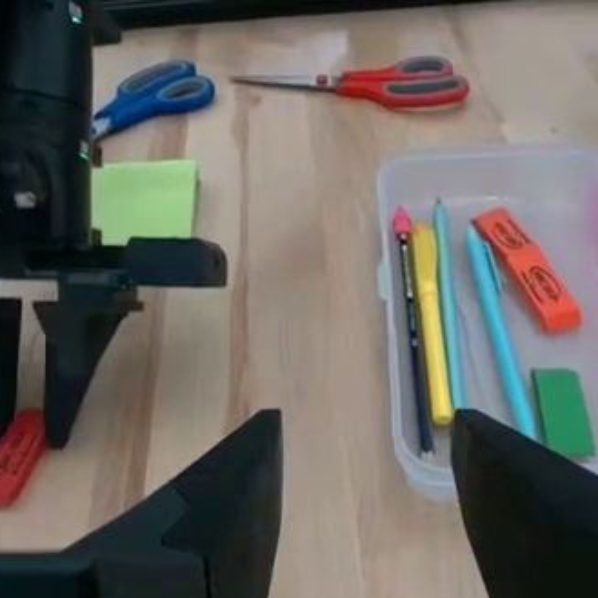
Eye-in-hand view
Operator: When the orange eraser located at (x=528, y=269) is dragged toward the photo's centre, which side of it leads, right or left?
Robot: Left
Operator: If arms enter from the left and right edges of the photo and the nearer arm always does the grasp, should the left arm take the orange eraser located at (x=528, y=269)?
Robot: No
